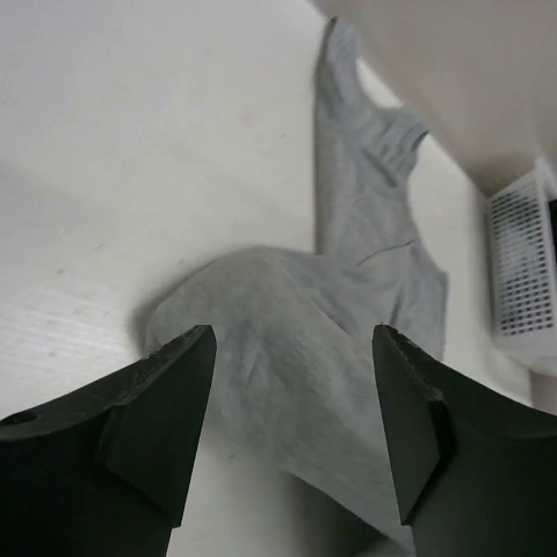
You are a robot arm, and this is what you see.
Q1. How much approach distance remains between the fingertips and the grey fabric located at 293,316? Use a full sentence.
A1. Depth-wise, along the approach, the grey fabric located at 293,316 lies in front of the fingers by 9.1 cm.

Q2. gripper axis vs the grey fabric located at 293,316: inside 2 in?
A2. No.

